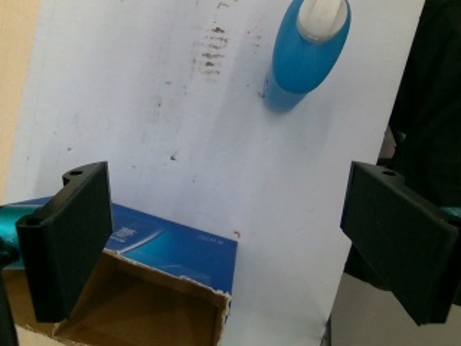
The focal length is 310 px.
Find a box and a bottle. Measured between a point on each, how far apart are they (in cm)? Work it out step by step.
Box: pixel (154, 302), depth ≈ 40.0 cm
Bottle: pixel (316, 25), depth ≈ 21.8 cm
Offset across the image ≈ 30.3 cm
Depth offset = 40.0 - 21.8 = 18.2 cm
Distance = √(offset across the image² + depth offset²) = √(30.3² + 18.2²) = 35.3 cm
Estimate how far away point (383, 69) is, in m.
0.39
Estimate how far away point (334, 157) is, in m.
0.41
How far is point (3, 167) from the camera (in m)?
0.49
